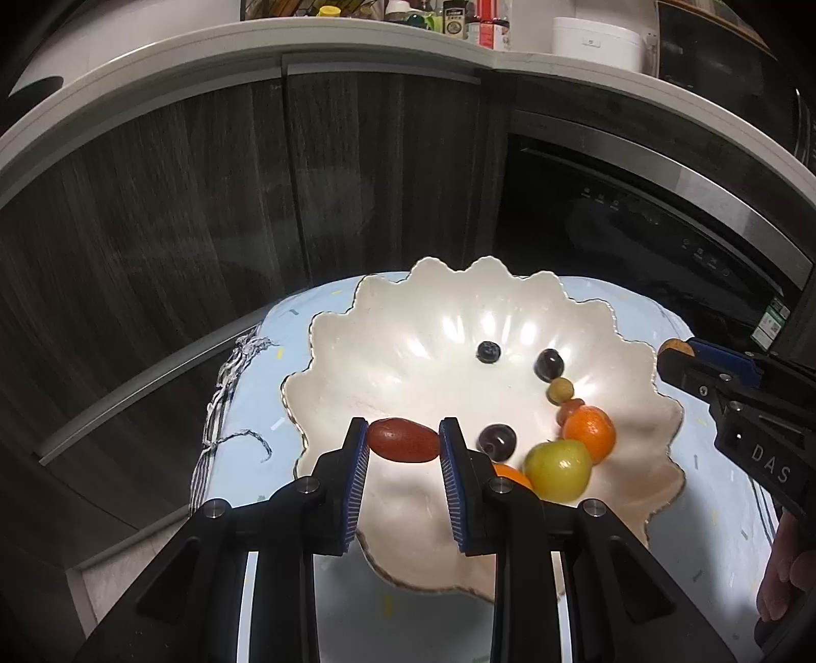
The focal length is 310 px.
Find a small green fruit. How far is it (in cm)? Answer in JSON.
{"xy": [561, 390], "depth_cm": 23.5}
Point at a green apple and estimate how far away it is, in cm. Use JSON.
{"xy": [557, 469], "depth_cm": 16.2}
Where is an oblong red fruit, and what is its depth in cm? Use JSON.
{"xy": [403, 447], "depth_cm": 11.0}
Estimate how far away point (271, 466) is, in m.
0.205
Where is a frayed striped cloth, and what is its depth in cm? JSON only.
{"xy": [224, 388], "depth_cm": 24.8}
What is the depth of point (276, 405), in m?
0.244
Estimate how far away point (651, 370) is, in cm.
19.9
